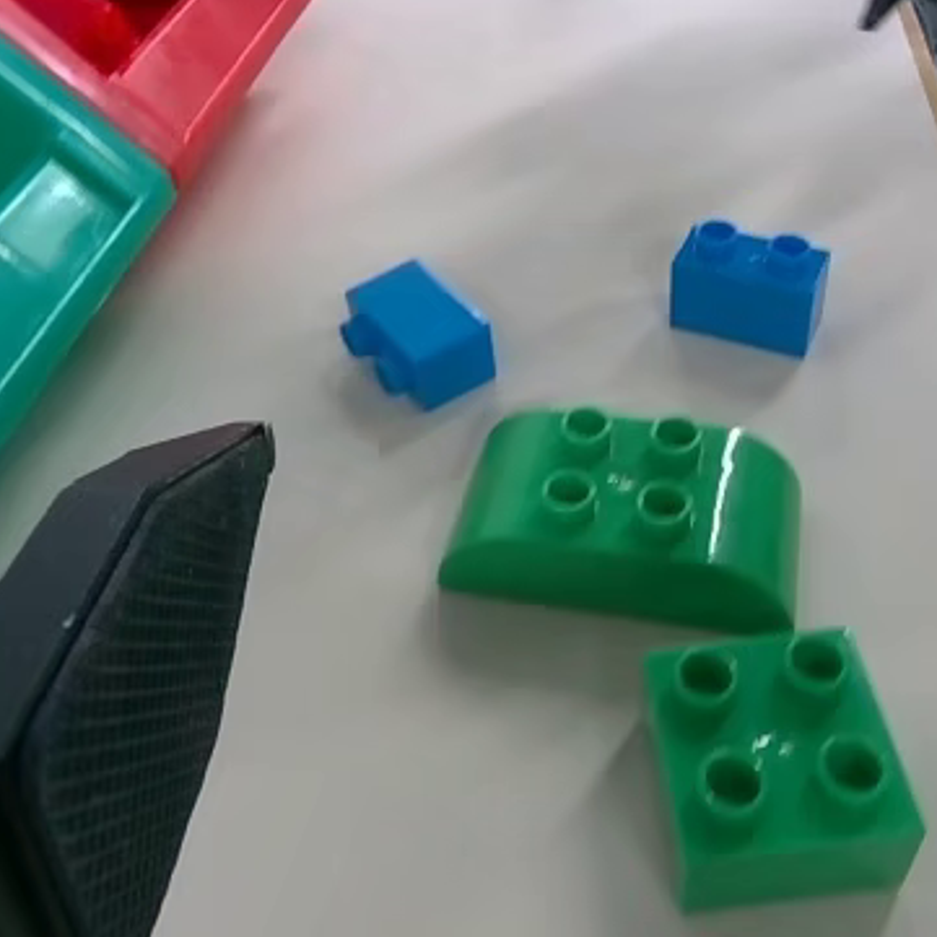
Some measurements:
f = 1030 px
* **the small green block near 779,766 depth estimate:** 5.7 inches
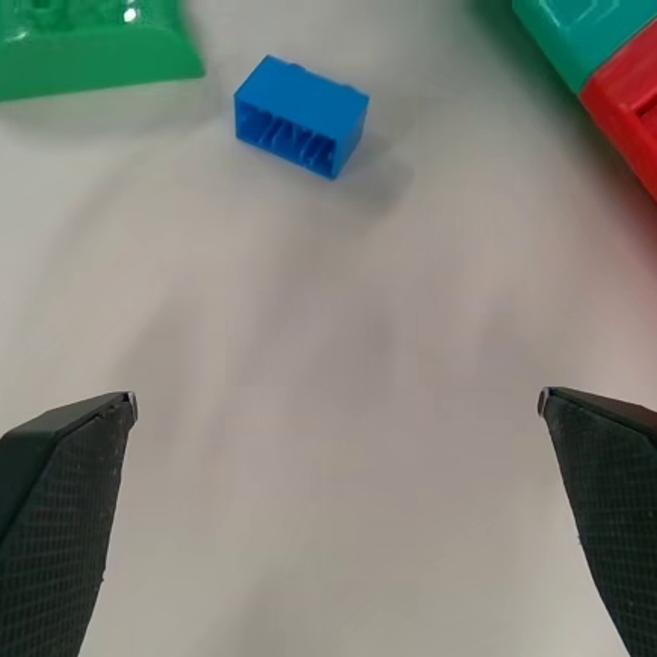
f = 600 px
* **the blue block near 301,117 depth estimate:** 6.5 inches
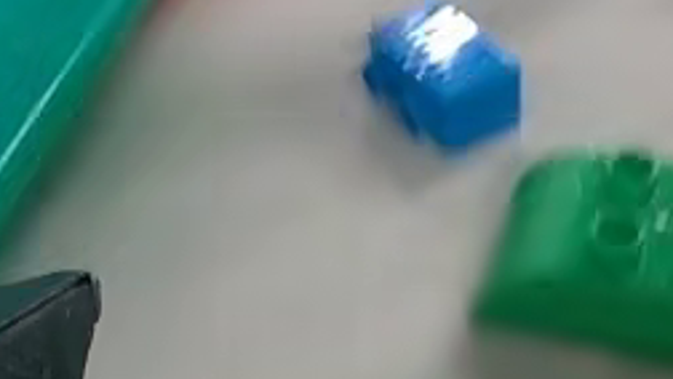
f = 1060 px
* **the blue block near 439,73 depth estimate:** 8.9 inches
